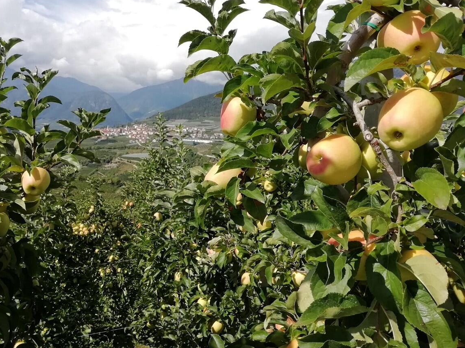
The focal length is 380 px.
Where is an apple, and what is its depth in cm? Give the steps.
Position in the image: (409, 119)
Endpoints: (382, 140), (436, 98)
Apparent size = √((436 - 382)² + (140 - 98)²) = 68 px
True size ≈ 8.1 cm
Distance from the camera = focal length × true size / apparent size = 380 × 8.1 / 68 = 45.3 cm
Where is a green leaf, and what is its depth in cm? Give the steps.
Position in the image: (331, 308)
Endpoints: (294, 324), (363, 301)
Apparent size = √((363 - 294)² + (324 - 301)²) = 73 px
True size ≈ 8.4 cm
Distance from the camera = focal length × true size / apparent size = 380 × 8.4 / 73 = 43.7 cm
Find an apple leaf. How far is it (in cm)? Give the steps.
Position in the image: (373, 64)
Endpoints: (344, 80), (399, 52)
Apparent size = √((399 - 344)² + (80 - 52)²) = 62 px
True size ≈ 7.1 cm
Distance from the camera = focal length × true size / apparent size = 380 × 7.1 / 62 = 43.5 cm
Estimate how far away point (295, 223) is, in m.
0.50
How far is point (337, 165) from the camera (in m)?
0.51
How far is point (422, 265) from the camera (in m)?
0.43
